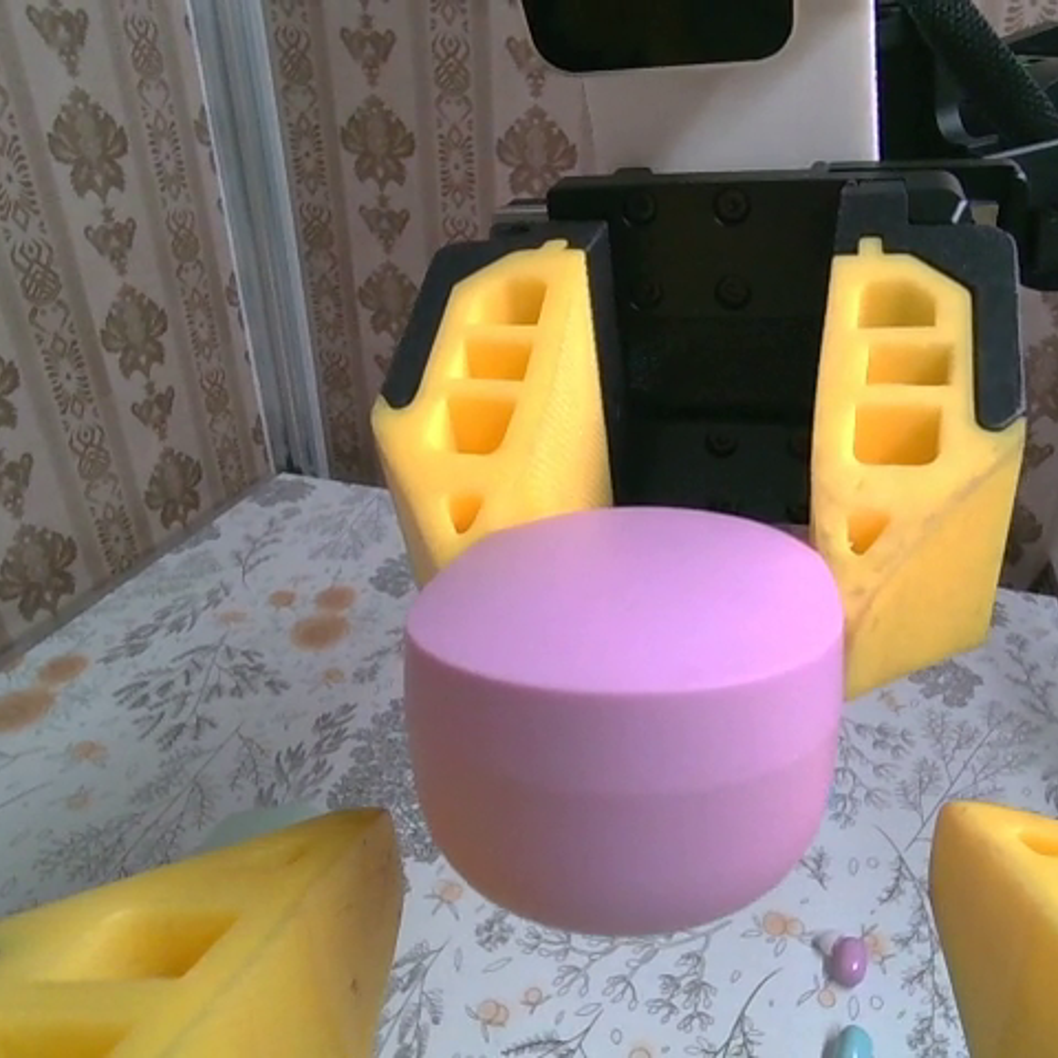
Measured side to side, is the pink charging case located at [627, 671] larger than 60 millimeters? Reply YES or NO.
NO

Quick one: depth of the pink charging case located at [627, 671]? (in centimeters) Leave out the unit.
6.2

